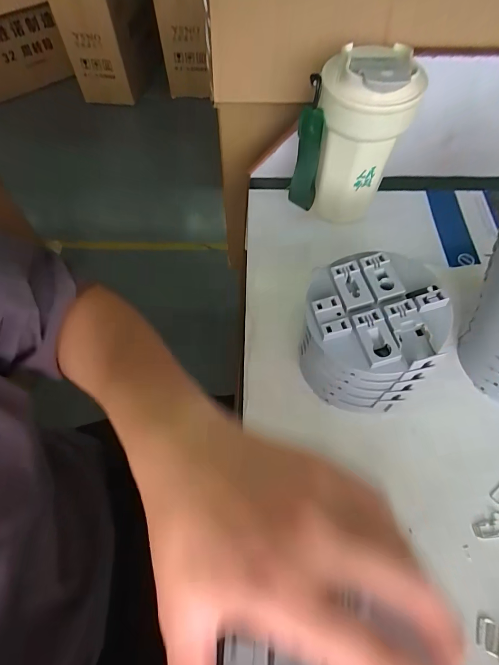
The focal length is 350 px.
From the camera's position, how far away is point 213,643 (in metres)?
0.157

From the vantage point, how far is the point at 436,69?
0.350 m

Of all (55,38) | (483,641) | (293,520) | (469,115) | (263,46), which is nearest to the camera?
(293,520)

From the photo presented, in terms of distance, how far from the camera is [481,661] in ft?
0.713

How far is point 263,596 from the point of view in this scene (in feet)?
0.447

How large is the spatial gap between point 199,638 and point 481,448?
9.72 inches

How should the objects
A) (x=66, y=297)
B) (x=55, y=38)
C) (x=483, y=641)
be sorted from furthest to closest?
1. (x=55, y=38)
2. (x=66, y=297)
3. (x=483, y=641)

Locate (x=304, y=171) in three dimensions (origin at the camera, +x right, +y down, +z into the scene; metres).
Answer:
(0.057, -0.166, 0.365)

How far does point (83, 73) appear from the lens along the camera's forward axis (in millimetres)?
1808

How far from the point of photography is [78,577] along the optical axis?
319 millimetres

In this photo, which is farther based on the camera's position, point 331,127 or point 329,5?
point 329,5

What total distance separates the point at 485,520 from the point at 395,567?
16.5 centimetres

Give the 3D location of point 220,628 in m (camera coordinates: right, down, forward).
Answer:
(-0.013, 0.129, 0.154)

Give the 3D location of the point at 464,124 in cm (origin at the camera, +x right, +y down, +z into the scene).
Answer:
(23.9, -23.2, 39.4)

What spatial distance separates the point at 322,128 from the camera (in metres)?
0.324

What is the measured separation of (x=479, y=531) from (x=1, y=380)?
1.158ft

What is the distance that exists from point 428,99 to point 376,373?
313mm

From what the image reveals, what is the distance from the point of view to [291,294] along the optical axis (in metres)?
0.360

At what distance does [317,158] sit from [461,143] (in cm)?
19.7

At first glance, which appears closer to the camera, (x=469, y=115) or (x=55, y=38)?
(x=469, y=115)

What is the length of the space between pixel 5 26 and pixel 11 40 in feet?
0.169

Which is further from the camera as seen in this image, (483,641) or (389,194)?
(389,194)

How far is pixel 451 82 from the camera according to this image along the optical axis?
35.6cm
